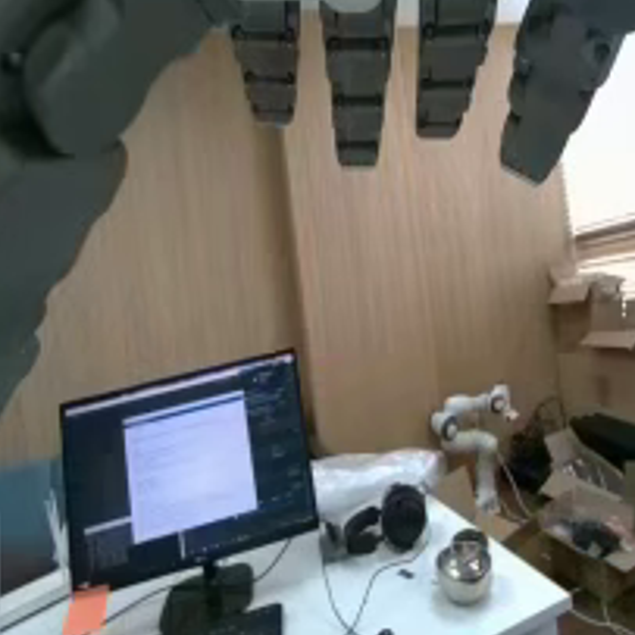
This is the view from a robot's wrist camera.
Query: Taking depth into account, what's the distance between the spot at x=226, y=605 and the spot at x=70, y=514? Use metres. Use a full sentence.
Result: A straight line from the spot at x=226, y=605 to the spot at x=70, y=514 would be 0.370 m long.
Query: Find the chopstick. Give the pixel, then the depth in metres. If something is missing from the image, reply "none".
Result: none
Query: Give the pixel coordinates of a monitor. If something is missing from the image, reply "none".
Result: x=189, y=461
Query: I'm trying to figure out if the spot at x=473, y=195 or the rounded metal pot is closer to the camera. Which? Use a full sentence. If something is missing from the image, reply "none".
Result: The nearer to the camera, of the spot at x=473, y=195 and the rounded metal pot, is the rounded metal pot.
